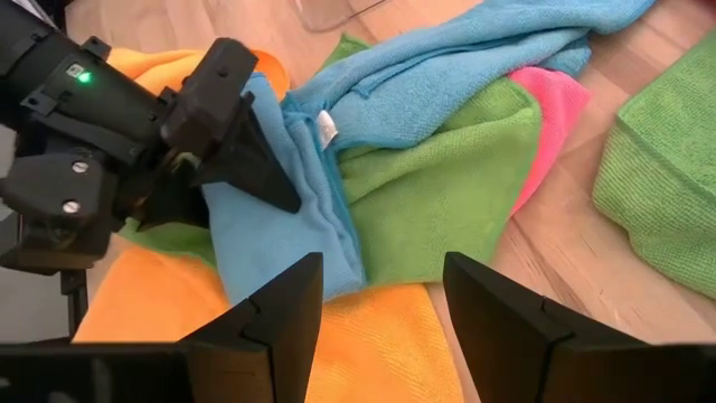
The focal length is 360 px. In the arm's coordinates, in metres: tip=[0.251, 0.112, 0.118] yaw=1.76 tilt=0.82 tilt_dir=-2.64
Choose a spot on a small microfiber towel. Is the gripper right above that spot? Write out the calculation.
Small microfiber towel: pixel (384, 357)
Where the gripper would land: (435, 313)
Error right in the picture ≈ -0.030 m
Error up in the picture ≈ -0.025 m
Picture right, in the arm's axes = (cos(yaw), sin(yaw)) = (cos(1.76), sin(1.76)) = (-0.188, 0.982)
Picture up, in the arm's axes = (-sin(yaw), cos(yaw)) = (-0.982, -0.188)
Move = error right × picture right + error up × picture up = -0.030 × (-0.188, 0.982) + (-0.025) × (-0.982, -0.188) = (0.030, -0.025) m
Goal = tip + move = (0.251, 0.112) + (0.030, -0.025) = (0.281, 0.087) m
Length of the move = √(0.030² + (-0.025)²) = 0.039 m
Lined up (within 0.02 m)? 0.039 ≥ 0.02, so no
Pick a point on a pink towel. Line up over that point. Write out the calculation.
Pink towel: pixel (561, 94)
Where the gripper would land: (435, 313)
Error right in the picture ≈ 0.090 m
Error up in the picture ≈ 0.124 m
Picture right, in the arm's axes = (cos(yaw), sin(yaw)) = (cos(1.76), sin(1.76)) = (-0.188, 0.982)
Picture up, in the arm's axes = (-sin(yaw), cos(yaw)) = (-0.982, -0.188)
Move = error right × picture right + error up × picture up = 0.090 × (-0.188, 0.982) + 0.124 × (-0.982, -0.188) = (-0.139, 0.065) m
Goal = tip + move = (0.251, 0.112) + (-0.139, 0.065) = (0.112, 0.177) m
Length of the move = √((-0.139)² + 0.065²) = 0.153 m
Already lined up (within 0.02 m)? 0.153 ≥ 0.02, so no
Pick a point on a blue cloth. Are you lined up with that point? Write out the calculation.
Blue cloth: pixel (264, 236)
Where the gripper would land: (435, 313)
Error right in the picture ≈ -0.097 m
Error up in the picture ≈ 0.045 m
Picture right, in the arm's axes = (cos(yaw), sin(yaw)) = (cos(1.76), sin(1.76)) = (-0.188, 0.982)
Picture up, in the arm's axes = (-sin(yaw), cos(yaw)) = (-0.982, -0.188)
Move = error right × picture right + error up × picture up = -0.097 × (-0.188, 0.982) + 0.045 × (-0.982, -0.188) = (-0.026, -0.104) m
Goal = tip + move = (0.251, 0.112) + (-0.026, -0.104) = (0.225, 0.008) m
Length of the move = √((-0.026)² + (-0.104)²) = 0.107 m
Lined up (within 0.02 m)? 0.107 ≥ 0.02, so no
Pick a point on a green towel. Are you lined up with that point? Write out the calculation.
Green towel: pixel (431, 191)
Where the gripper would land: (435, 313)
Error right in the picture ≈ 0.006 m
Error up in the picture ≈ 0.070 m
Picture right, in the arm's axes = (cos(yaw), sin(yaw)) = (cos(1.76), sin(1.76)) = (-0.188, 0.982)
Picture up, in the arm's axes = (-sin(yaw), cos(yaw)) = (-0.982, -0.188)
Move = error right × picture right + error up × picture up = 0.006 × (-0.188, 0.982) + 0.070 × (-0.982, -0.188) = (-0.070, -0.007) m
Goal = tip + move = (0.251, 0.112) + (-0.070, -0.007) = (0.181, 0.105) m
Length of the move = √((-0.070)² + (-0.007)²) = 0.070 m
Lined up (within 0.02 m)? 0.070 ≥ 0.02, so no
